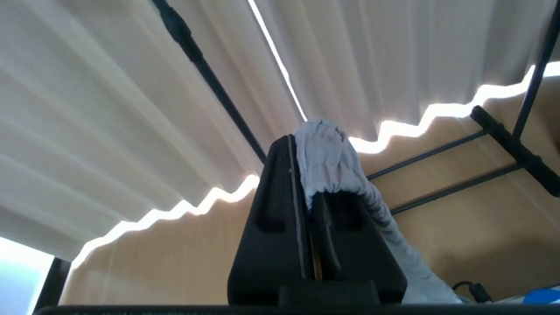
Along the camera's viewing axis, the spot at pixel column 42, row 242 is one thousand four hundred four millimetres out.
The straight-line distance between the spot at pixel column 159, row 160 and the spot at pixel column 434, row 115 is one thousand one hundred sixty-four millimetres.
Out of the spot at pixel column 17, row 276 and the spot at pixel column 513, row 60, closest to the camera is the spot at pixel column 513, row 60.
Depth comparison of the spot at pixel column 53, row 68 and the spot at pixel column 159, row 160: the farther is the spot at pixel column 159, row 160.
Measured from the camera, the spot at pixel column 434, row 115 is one thousand two hundred twenty-six millimetres away.
